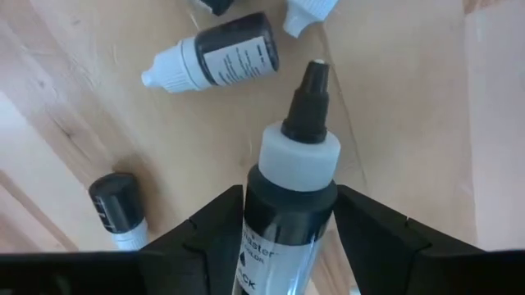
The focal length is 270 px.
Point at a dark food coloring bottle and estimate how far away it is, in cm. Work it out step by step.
Position in the image: (292, 189)
Endpoints: (249, 174), (335, 184)
Size in pixels = sqrt((335 - 249)^2 + (184 - 174)^2) = 87 px
Physical size: about 3.0 cm
Depth = focal length * physical size / size in pixels = 270 * 3.0 / 87 = 9.3 cm
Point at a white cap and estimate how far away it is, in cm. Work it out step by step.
Position in the image: (175, 74)
Endpoints: (165, 51), (180, 92)
Size in pixels = sqrt((180 - 165)^2 + (92 - 51)^2) = 44 px
Physical size: about 1.5 cm
Depth = focal length * physical size / size in pixels = 270 * 1.5 / 44 = 9.2 cm
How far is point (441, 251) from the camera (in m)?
0.057
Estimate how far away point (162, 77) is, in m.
0.090
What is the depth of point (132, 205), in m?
0.126
